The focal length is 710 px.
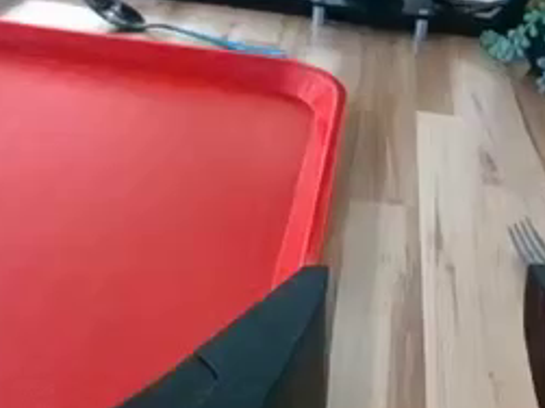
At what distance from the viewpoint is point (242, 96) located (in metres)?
0.566

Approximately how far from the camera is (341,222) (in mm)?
425

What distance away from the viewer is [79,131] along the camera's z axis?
0.501 m

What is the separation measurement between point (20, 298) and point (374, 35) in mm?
477

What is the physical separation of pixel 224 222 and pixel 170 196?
0.042m

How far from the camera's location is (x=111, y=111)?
20.86 inches

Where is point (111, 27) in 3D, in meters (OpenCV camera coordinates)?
(-0.148, -0.167, 0.680)

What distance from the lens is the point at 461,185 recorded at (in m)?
0.466

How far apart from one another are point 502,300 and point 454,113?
23.6cm

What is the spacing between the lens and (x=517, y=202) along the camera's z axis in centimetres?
45.3

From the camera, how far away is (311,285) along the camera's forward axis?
0.322 feet

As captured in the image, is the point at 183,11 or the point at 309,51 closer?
the point at 309,51

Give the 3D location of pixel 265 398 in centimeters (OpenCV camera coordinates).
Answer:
(0.0, 1.8, 6.6)

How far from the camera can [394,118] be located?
1.807 ft

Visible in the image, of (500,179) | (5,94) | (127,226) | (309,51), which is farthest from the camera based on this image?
(309,51)

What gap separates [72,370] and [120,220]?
0.115m

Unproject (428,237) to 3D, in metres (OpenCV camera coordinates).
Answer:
(0.094, 0.020, 0.415)

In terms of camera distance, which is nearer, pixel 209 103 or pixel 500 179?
pixel 500 179

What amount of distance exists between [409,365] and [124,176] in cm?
22.1

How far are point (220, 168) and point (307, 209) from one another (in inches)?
3.39

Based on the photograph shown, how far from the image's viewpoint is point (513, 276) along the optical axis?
38.4 cm

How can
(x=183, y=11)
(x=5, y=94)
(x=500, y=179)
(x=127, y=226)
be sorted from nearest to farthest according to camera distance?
(x=127, y=226)
(x=500, y=179)
(x=5, y=94)
(x=183, y=11)

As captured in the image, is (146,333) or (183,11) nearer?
(146,333)
